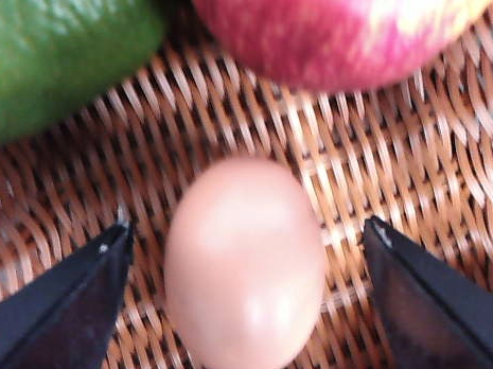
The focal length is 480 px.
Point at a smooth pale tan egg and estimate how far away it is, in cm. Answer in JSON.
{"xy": [245, 250], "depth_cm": 11.8}
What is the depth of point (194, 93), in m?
0.151
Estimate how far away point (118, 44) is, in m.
0.111
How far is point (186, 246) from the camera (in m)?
0.122
